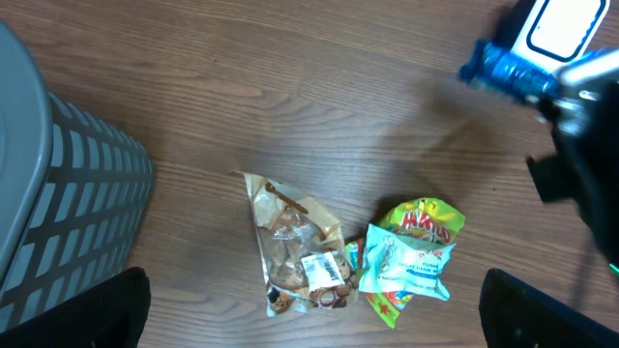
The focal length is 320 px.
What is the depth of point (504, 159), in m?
0.459
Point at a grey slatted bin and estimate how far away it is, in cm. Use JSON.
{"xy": [75, 167], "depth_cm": 21.0}
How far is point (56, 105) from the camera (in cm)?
20.3
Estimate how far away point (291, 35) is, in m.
0.431
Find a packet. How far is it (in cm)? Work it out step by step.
Position in the image: (308, 270)
Edges: (259, 246), (340, 231)
Apparent size = √((340 - 259)² + (246 - 231)²) = 82 px
Physical size ≈ 10.5 cm
Distance = focal length · physical size / apparent size = 320 · 10.5 / 82 = 41.0 cm
